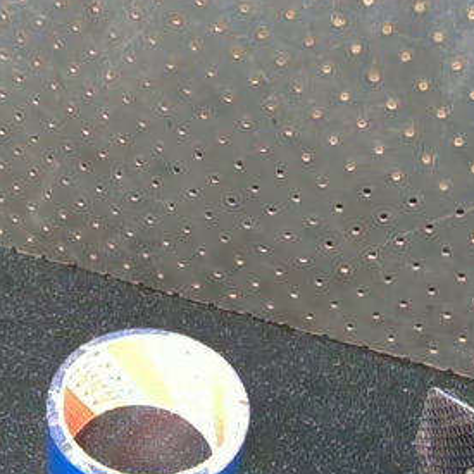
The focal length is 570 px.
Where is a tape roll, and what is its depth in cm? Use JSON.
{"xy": [138, 369], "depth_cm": 29.3}
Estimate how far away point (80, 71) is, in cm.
36.6
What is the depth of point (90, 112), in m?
0.375
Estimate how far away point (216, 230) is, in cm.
37.5
